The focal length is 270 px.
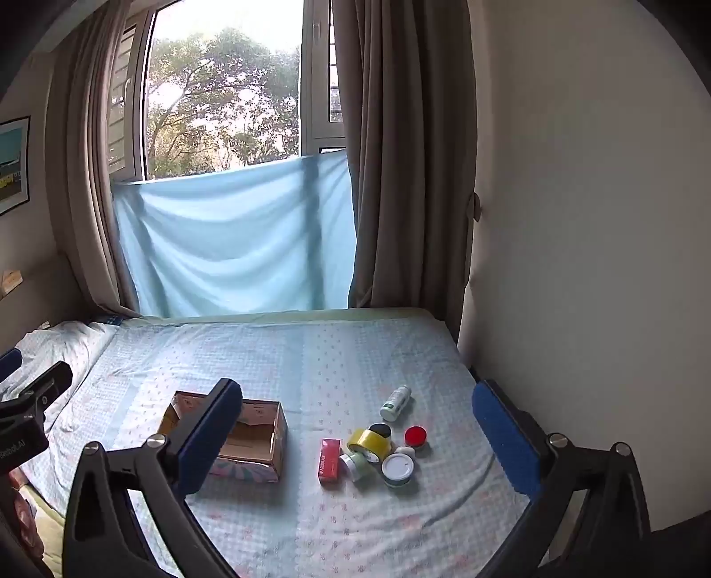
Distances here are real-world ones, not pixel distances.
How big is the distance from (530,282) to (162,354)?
132.3cm

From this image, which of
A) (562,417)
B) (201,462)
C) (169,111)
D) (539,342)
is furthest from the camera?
(169,111)

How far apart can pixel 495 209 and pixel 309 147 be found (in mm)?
793

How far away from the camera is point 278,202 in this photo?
1.11 metres

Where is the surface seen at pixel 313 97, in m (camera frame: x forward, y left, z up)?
(0.903, 0.178, 0.880)

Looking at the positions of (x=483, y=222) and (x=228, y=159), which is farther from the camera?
(x=228, y=159)

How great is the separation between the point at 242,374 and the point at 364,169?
804mm

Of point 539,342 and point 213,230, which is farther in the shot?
point 213,230

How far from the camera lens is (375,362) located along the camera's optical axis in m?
0.87

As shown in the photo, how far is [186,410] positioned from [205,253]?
819mm

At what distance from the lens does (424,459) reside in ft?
1.86

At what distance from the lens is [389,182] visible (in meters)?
0.88

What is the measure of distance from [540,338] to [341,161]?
1.00 meters

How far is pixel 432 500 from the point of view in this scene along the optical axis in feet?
1.52

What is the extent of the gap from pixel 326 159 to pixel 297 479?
3.738 ft

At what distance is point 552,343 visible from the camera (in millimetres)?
603

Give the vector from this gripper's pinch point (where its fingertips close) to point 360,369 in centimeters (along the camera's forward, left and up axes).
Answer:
(71.5, -1.4, -16.7)

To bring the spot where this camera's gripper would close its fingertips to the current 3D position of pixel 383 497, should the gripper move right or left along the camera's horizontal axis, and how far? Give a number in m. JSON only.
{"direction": "right", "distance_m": 0.060}

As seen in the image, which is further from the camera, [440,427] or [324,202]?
[324,202]

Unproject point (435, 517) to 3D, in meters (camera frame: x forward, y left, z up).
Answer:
(0.424, -0.165, -0.442)

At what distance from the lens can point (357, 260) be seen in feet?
3.52

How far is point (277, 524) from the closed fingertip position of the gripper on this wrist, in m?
0.55

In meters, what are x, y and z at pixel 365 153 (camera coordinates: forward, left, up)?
(0.832, -0.033, 0.518)

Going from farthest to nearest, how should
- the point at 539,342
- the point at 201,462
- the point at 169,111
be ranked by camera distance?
the point at 169,111 > the point at 539,342 > the point at 201,462

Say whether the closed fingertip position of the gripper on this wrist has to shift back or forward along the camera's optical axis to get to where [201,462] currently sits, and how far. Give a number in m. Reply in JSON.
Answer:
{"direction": "back", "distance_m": 0.060}

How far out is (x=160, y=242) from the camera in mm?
1116

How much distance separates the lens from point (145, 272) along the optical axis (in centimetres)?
118.3
